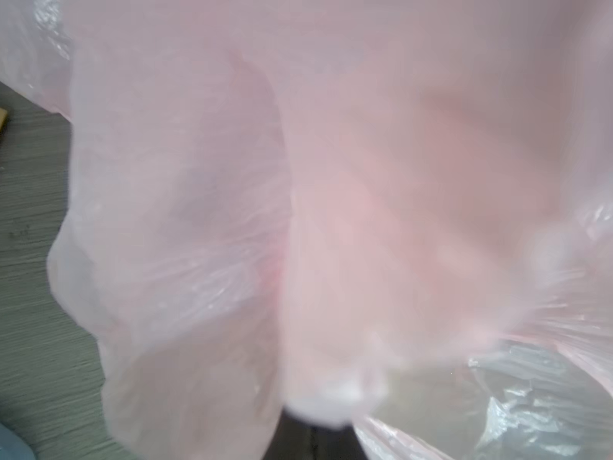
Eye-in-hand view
What is the true 3D distance from the spot at (36,389) to the spot at (29,240)?
11.2 centimetres.
Could you estimate how far the spot at (36,389) is from the camera?
20.7 centimetres.
Please tell me the depth of the spot at (29,240) as seen from the camera.
22.1 centimetres.
i need the depth for the spot at (92,392)
21.3 centimetres.
What's the camera's distance to the spot at (362,441)?
18.7 centimetres.
